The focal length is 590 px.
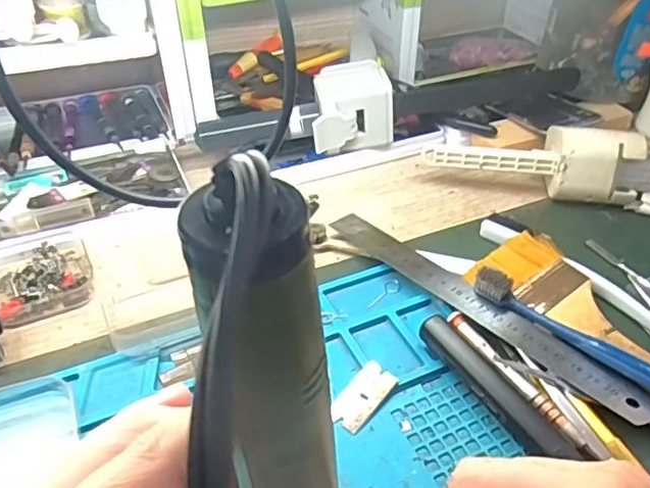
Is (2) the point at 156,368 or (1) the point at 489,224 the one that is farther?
(1) the point at 489,224

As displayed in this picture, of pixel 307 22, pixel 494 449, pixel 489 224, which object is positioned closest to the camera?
pixel 494 449

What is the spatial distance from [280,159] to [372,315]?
0.189 m

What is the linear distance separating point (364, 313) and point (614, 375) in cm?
14.0

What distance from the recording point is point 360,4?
592 mm

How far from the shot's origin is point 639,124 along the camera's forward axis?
1.735 ft

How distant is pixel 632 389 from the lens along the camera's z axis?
0.303 meters

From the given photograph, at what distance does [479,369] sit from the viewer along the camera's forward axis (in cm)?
30.3

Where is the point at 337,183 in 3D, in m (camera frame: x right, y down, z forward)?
(0.010, -0.048, 0.468)

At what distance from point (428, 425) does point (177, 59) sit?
0.331m

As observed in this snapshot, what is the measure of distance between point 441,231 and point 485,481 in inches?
8.63

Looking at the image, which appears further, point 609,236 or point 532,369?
point 609,236

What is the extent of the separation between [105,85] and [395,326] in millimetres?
383

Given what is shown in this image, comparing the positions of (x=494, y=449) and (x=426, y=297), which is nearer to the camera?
(x=494, y=449)

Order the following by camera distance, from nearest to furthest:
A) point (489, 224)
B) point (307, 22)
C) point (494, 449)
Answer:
point (494, 449) < point (489, 224) < point (307, 22)

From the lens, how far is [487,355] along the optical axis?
0.319m

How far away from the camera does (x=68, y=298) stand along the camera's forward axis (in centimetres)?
37.2

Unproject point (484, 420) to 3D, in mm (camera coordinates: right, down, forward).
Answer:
(82, 90, 299)

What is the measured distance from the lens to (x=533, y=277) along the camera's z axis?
0.363 m

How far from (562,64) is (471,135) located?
4.89 inches

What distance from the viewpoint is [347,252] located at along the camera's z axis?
0.403 metres

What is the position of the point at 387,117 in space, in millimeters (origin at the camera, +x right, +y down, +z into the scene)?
(49, -99, 461)

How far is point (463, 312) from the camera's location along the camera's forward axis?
0.342 metres
